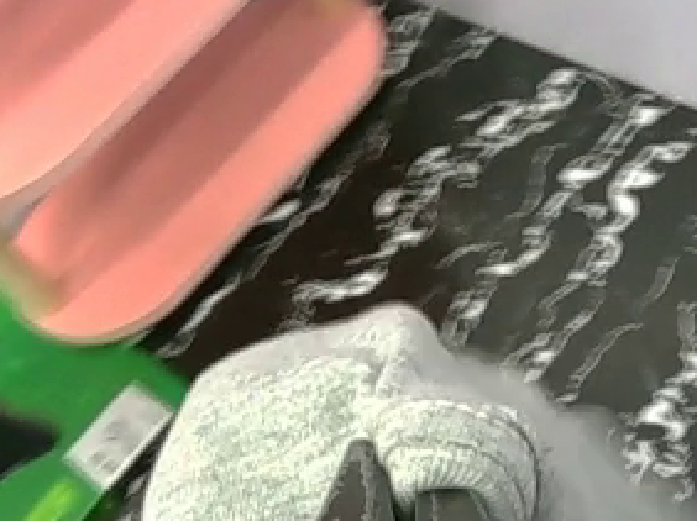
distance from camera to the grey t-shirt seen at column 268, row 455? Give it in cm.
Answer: Approximately 15.6 cm.
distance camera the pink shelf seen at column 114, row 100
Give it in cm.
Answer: Estimated at 64.1 cm.
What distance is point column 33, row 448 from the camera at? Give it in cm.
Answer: That's 49.5 cm.
